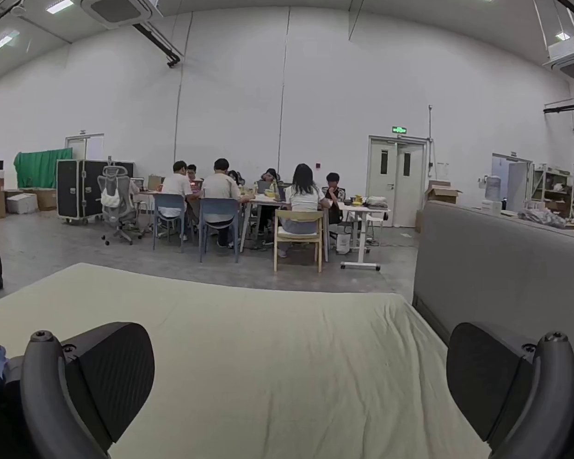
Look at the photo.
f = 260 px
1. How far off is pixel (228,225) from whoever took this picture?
3.34 metres
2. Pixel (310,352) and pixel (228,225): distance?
2.67 metres
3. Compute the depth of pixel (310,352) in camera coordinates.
0.85 metres
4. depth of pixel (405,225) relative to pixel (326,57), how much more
0.90 metres
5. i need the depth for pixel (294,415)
0.58 metres
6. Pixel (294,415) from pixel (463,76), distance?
7.99 metres
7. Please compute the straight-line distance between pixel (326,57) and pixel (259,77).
1.69 metres
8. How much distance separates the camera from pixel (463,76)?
5.19 metres
